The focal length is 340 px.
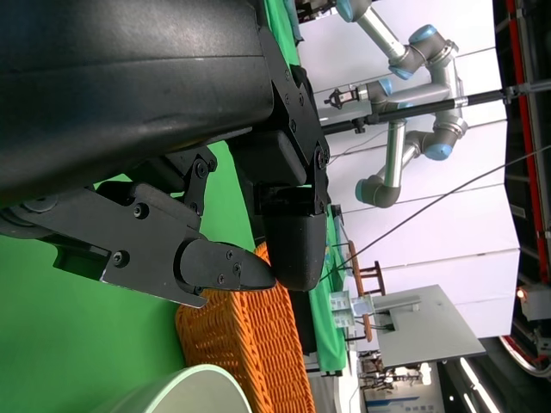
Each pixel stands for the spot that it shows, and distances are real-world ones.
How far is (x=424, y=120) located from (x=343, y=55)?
0.549 meters

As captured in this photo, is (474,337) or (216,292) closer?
(216,292)

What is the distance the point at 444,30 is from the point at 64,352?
2.049 meters

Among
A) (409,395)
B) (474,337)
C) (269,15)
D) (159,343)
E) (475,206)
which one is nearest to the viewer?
(159,343)

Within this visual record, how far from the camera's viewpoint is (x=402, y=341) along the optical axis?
51.27 inches

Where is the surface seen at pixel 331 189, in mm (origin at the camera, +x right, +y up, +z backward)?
(302, 107, -2042)

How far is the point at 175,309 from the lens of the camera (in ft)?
1.172

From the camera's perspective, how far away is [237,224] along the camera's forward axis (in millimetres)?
596

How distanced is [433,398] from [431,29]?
195.70 inches

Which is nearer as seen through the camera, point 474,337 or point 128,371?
point 128,371

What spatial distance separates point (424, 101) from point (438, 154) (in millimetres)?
255

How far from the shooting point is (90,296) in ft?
0.831

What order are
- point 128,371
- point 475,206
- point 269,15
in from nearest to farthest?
point 128,371 < point 269,15 < point 475,206

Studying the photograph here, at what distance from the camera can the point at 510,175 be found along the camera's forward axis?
405.3 centimetres

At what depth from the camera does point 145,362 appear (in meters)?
0.294

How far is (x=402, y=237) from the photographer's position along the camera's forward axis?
2017 mm

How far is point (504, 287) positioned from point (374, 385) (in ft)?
11.705

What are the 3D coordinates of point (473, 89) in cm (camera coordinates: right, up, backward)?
(102.7, 62.9, -178.2)

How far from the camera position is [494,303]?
6.615 ft

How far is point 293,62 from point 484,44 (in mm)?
1235

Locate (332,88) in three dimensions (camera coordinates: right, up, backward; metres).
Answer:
(0.281, 0.648, -1.829)

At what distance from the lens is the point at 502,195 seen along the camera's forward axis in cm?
190.0

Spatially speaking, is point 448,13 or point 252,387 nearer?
point 252,387
